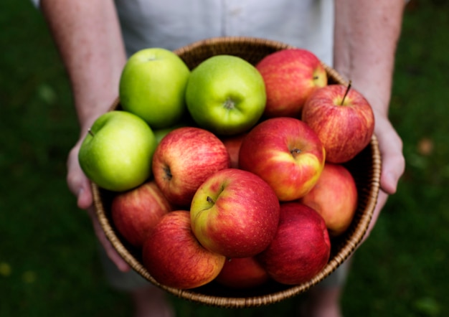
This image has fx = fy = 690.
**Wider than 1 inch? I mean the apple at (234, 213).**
yes

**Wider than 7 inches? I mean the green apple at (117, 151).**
no

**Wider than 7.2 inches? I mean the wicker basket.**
yes

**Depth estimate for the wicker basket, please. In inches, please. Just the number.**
26.1

